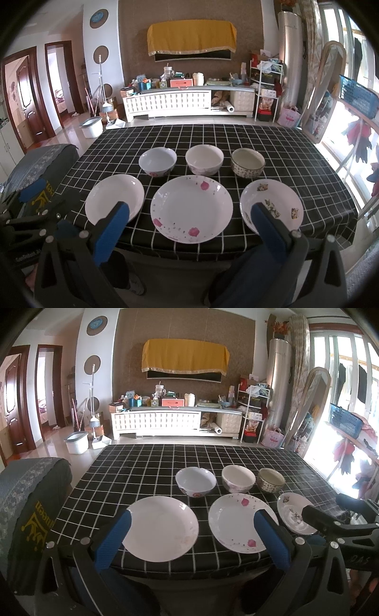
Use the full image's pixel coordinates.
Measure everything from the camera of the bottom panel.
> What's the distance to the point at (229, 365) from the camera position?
1710 millimetres
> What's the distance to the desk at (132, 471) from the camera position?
506 millimetres
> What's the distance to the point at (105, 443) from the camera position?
1557 millimetres
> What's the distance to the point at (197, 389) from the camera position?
1882 millimetres
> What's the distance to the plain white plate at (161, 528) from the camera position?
308 millimetres
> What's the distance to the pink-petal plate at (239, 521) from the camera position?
348 millimetres
